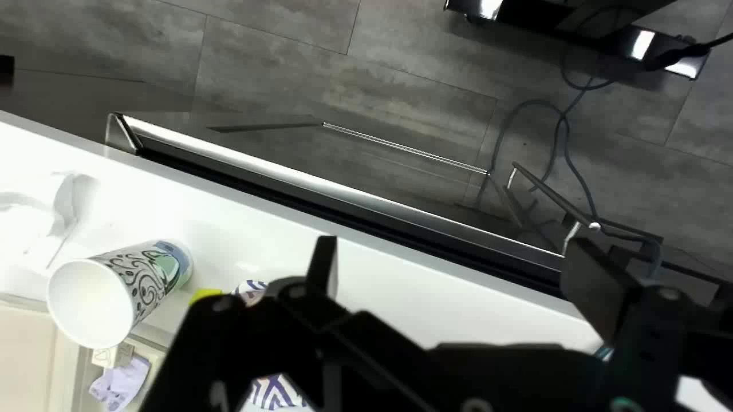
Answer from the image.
What depth would a depth sensor at the camera report for the surface at [393, 245]?
Options: 8.5 inches | 12.2 inches | 17.7 inches
Answer: 17.7 inches
How far is the surface at [430, 366] from me, looking through this camera?
Options: 3.1 inches | 10.7 inches | 7.1 inches | 4.7 inches
Answer: 3.1 inches
Quick one: the counter located at [412, 298] nearer the lens than the surface at [659, 166]?
Options: No | Yes
Answer: Yes
